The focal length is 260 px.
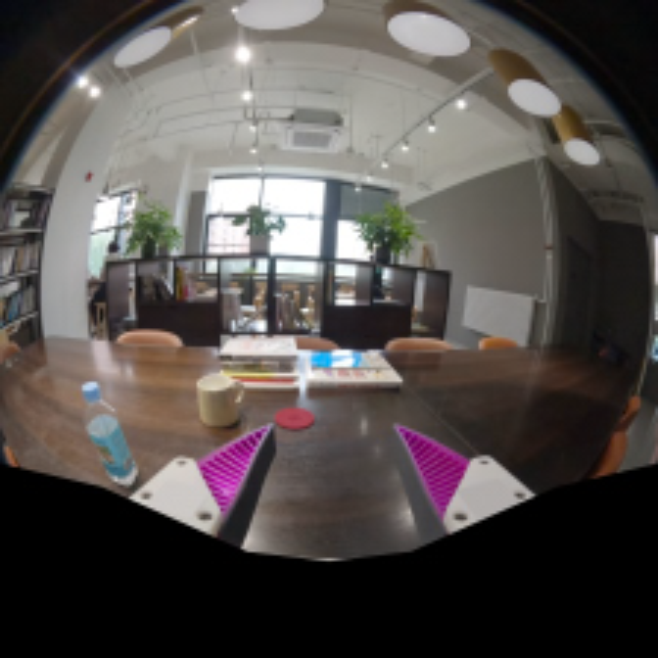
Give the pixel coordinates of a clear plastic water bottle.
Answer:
(110, 442)

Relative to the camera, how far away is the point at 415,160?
491.2 cm

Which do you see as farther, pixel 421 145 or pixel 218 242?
pixel 218 242

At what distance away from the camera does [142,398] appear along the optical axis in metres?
0.526

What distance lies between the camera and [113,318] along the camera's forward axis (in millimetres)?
1638

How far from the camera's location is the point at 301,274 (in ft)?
19.797

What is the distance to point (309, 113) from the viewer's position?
2.566 m

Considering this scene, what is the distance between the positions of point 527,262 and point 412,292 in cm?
220.3

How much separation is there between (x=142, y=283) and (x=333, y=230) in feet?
17.272

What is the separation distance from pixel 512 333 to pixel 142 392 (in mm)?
3838

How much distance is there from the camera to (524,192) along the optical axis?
2.468m

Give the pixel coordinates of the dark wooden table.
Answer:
(330, 442)

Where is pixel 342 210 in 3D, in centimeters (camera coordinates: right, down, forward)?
(31.8, -304.4, 613.9)

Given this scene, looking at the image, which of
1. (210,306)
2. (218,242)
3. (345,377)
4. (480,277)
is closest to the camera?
(345,377)

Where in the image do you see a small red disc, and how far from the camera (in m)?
[298,421], 0.535 m

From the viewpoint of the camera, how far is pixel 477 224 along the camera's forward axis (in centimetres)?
369.1

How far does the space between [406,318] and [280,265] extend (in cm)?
459.2

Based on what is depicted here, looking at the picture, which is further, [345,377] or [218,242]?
[218,242]

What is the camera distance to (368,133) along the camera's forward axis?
411.8 centimetres

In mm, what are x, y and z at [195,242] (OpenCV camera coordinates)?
(-3352, -2139, 5520)

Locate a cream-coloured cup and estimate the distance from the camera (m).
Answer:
(221, 400), 0.469 m
